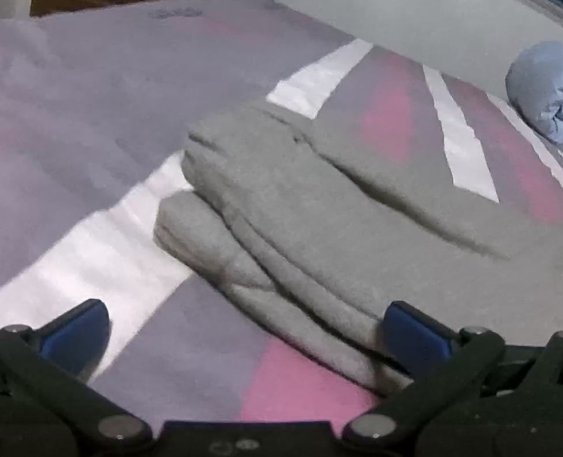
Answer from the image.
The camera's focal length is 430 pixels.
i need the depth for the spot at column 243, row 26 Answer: 71.4 cm
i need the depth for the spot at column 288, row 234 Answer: 18.3 cm
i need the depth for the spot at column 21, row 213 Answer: 17.9 cm
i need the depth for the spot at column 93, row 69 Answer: 35.1 cm
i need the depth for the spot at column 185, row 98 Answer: 35.3 cm
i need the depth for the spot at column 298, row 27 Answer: 89.8 cm
